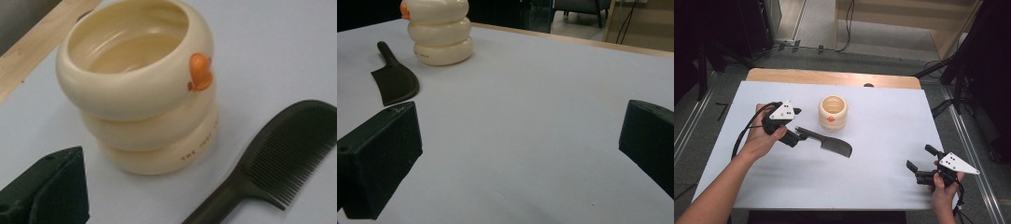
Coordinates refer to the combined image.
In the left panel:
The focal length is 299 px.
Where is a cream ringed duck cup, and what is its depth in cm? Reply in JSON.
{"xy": [142, 81], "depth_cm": 16.1}
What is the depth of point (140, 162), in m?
0.219
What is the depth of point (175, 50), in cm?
16.4
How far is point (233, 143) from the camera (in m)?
0.243
